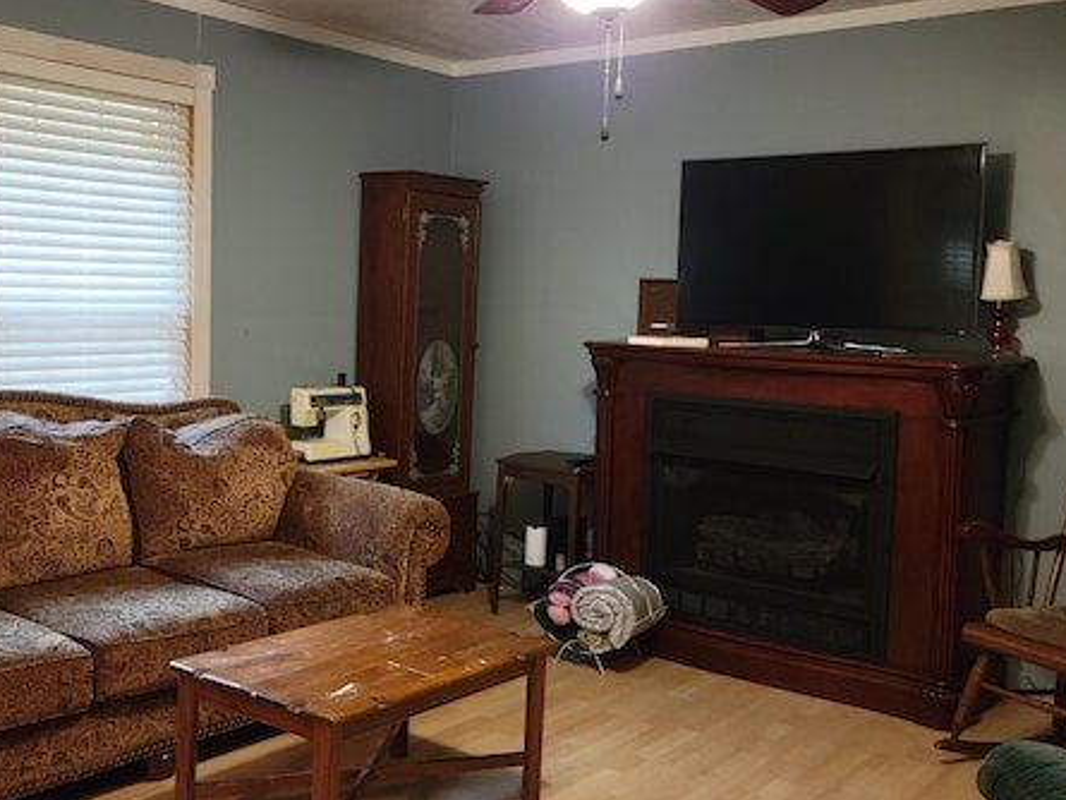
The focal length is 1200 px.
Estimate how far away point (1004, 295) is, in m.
3.844
